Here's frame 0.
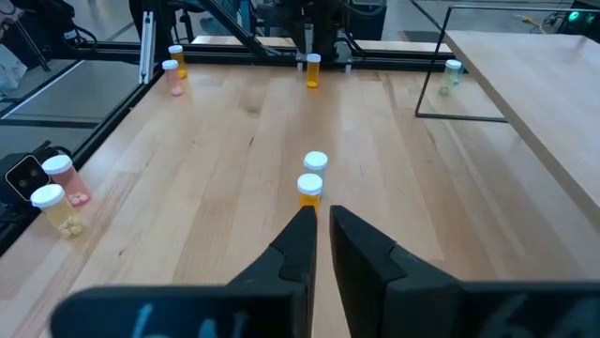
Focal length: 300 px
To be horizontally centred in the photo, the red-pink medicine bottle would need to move right.
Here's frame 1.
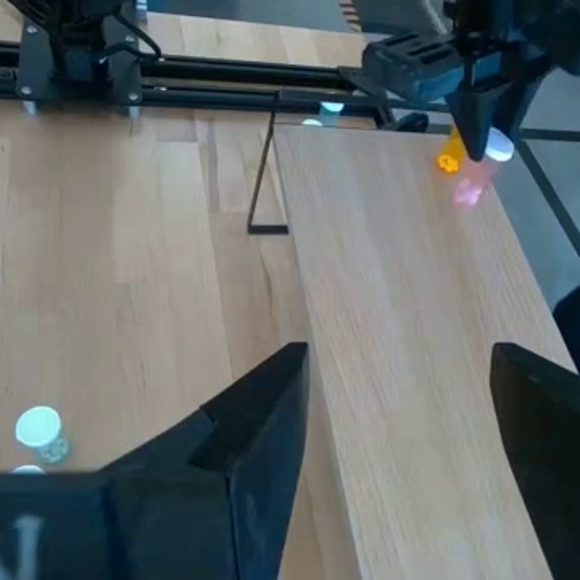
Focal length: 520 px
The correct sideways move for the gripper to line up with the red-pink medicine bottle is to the right.
